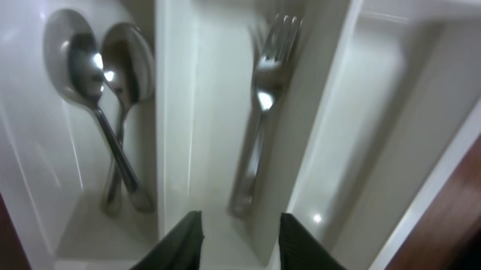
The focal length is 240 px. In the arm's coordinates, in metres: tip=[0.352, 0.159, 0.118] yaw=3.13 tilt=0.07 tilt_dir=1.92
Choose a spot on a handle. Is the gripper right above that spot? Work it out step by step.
Handle: at (143, 203)
Spot straight below the gripper: (235, 104)
Offset right in the image ≈ -0.094 m
Offset up in the image ≈ -0.105 m
Image right, in the arm's axes = (cos(yaw), sin(yaw)) = (cos(3.13), sin(3.13)) = (-1.000, 0.012)
Image up, in the arm's axes = (-sin(yaw), cos(yaw)) = (-0.012, -1.000)
Move = offset right × image right + offset up × image up = -0.094 × (-1.000, 0.012) + (-0.105) × (-0.012, -1.000) = (0.095, 0.104) m
Goal = tip + move = (0.352, 0.159) + (0.095, 0.104) = (0.447, 0.263) m
Length of the move = √(0.095² + 0.104²) = 0.141 m
Lined up (within 0.02 m)? 0.141 ≥ 0.02, so no
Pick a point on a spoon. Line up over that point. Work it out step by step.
Spoon: at (128, 57)
Spot straight below the gripper: (235, 104)
Offset right in the image ≈ -0.076 m
Offset up in the image ≈ 0.041 m
Image right, in the arm's axes = (cos(yaw), sin(yaw)) = (cos(3.13), sin(3.13)) = (-1.000, 0.012)
Image up, in the arm's axes = (-sin(yaw), cos(yaw)) = (-0.012, -1.000)
Move = offset right × image right + offset up × image up = -0.076 × (-1.000, 0.012) + 0.041 × (-0.012, -1.000) = (0.076, -0.042) m
Goal = tip + move = (0.352, 0.159) + (0.076, -0.042) = (0.428, 0.117) m
Length of the move = √(0.076² + (-0.042)²) = 0.087 m
Already lined up (within 0.02 m)? 0.087 ≥ 0.02, so no
